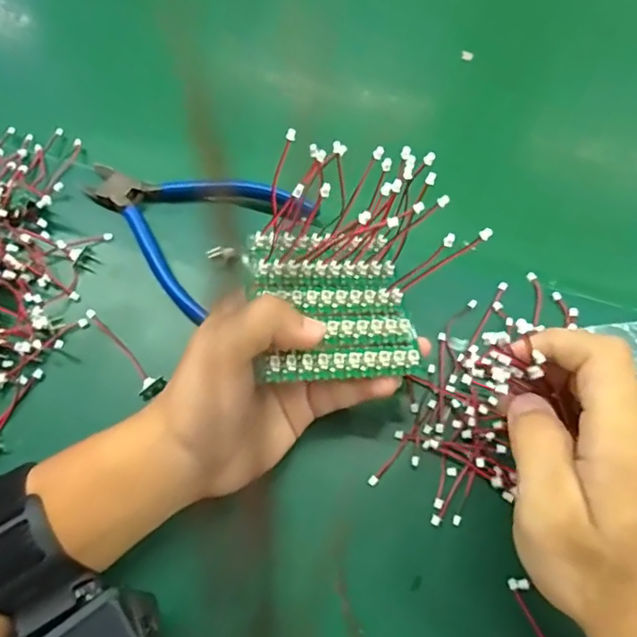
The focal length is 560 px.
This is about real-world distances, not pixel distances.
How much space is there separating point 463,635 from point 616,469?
5.07 inches

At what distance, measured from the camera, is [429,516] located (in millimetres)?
287

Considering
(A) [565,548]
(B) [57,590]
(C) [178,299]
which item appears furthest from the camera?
(C) [178,299]

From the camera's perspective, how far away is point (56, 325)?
32.0cm

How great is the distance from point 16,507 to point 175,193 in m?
0.204

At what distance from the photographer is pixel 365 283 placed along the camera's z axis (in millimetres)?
291

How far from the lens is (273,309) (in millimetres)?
239

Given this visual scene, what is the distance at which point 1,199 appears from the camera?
33.6 cm

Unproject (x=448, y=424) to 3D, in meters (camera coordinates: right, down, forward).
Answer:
(0.071, 0.058, 0.301)

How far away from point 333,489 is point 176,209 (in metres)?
0.199

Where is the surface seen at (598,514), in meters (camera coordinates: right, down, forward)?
(0.100, 0.070, 0.196)

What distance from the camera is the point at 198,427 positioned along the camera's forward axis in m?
0.242

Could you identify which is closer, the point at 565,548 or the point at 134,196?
the point at 565,548

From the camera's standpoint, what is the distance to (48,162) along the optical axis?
0.367 m

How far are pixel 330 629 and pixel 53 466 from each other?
15.5cm

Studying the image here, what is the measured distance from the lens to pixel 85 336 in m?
0.327

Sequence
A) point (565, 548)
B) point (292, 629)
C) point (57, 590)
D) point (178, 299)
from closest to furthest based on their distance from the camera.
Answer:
point (565, 548) < point (57, 590) < point (292, 629) < point (178, 299)

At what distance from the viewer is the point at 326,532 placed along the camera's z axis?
0.291 meters

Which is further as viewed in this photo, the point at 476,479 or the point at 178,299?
the point at 178,299

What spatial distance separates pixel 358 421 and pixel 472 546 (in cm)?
8.6

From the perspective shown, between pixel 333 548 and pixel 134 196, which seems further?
pixel 134 196

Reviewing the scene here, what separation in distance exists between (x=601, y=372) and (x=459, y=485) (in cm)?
11.2

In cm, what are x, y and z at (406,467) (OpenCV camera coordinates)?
(4.7, 8.0, 29.6)
